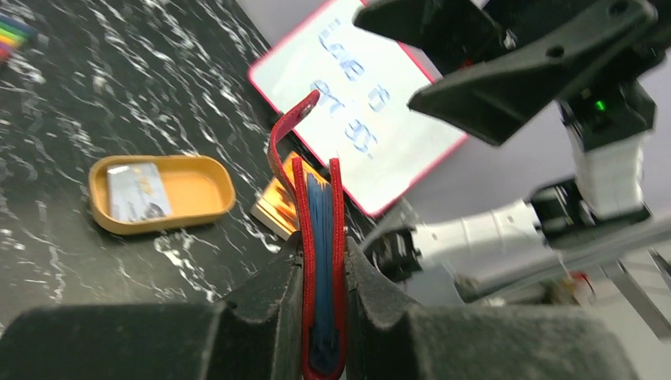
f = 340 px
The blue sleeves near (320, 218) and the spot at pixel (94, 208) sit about 41.6 cm from each other.
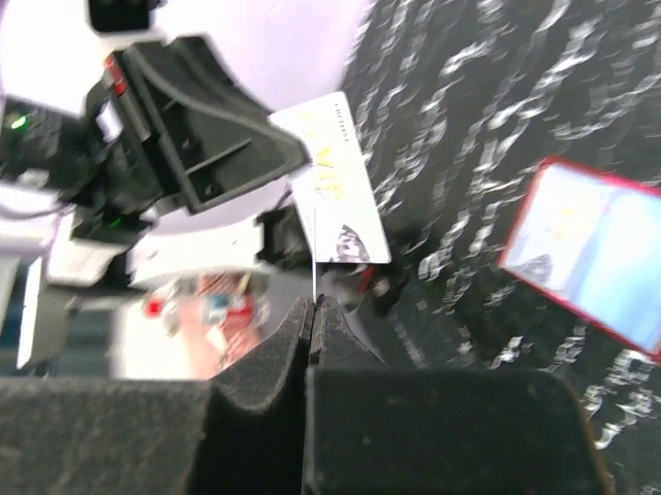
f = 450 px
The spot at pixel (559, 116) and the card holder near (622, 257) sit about 13.5 cm from each other.
